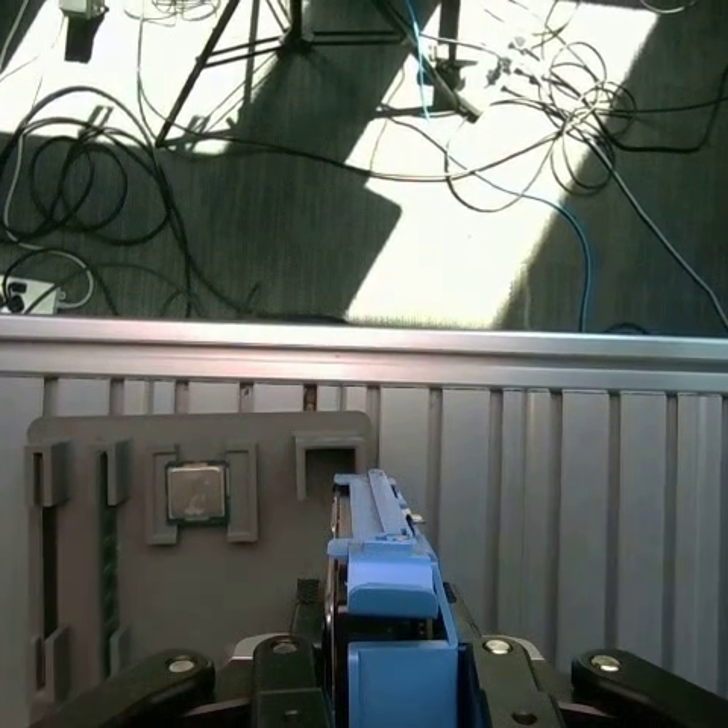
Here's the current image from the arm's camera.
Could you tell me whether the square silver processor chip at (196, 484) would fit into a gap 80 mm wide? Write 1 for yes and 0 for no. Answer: 1
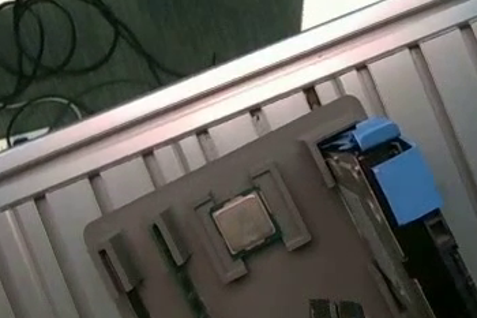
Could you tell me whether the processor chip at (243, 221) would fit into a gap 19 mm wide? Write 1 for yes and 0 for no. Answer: 0
